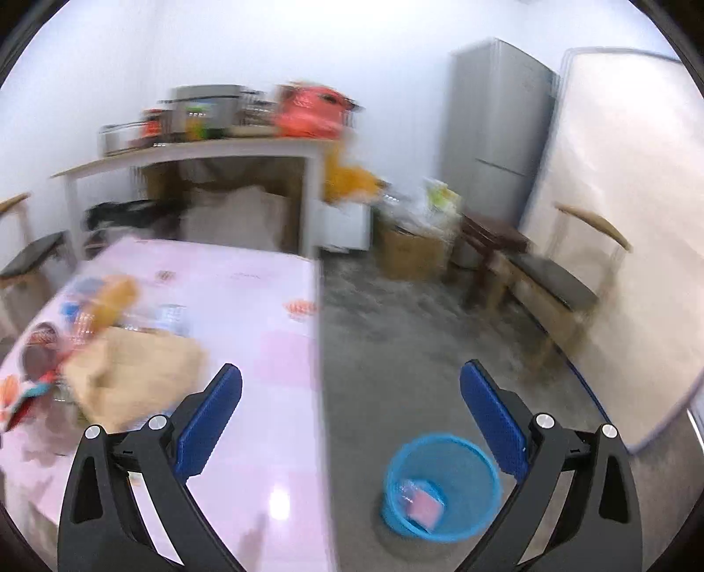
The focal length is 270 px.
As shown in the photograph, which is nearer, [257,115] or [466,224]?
[257,115]

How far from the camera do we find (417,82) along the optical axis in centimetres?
155.8

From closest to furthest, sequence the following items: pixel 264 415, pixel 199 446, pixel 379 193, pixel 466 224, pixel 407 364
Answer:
pixel 199 446 < pixel 264 415 < pixel 407 364 < pixel 466 224 < pixel 379 193

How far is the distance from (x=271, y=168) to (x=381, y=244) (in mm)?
854

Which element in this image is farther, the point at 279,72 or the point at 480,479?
the point at 279,72

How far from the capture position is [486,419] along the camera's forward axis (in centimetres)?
8.1

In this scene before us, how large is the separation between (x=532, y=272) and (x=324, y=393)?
88.9cm

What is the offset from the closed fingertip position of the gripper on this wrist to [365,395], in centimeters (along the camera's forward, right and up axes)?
(72.4, 5.4, -30.7)

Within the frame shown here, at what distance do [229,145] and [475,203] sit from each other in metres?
1.418

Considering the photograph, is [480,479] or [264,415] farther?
[480,479]

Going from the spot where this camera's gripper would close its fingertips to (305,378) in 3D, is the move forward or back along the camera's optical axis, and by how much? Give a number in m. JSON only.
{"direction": "forward", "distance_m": 0.183}

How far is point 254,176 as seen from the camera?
156.4cm

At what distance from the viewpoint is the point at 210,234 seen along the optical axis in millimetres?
1160

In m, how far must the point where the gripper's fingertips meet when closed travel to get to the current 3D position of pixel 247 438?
0.181

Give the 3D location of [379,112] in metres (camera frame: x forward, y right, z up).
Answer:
(1.701, 0.229, 1.332)

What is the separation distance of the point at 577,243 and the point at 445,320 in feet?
2.779

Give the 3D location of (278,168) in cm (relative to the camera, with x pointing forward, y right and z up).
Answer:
(156.1, -44.5, 77.9)

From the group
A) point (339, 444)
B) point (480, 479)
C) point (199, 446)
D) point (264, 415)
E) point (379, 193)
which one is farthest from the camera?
point (379, 193)

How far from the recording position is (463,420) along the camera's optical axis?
778mm

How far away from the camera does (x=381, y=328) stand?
45.78 inches

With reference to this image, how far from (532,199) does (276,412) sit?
1.825 m

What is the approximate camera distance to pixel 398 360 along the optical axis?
1005 mm

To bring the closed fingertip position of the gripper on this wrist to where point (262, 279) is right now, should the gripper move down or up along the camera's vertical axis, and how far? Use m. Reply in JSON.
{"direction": "up", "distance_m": 0.059}

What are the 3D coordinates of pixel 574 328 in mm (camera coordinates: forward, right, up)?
(1018, 1151, -188)

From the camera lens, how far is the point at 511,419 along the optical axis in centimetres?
6.7

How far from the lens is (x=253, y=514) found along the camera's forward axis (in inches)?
6.44

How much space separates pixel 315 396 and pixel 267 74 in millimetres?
2151
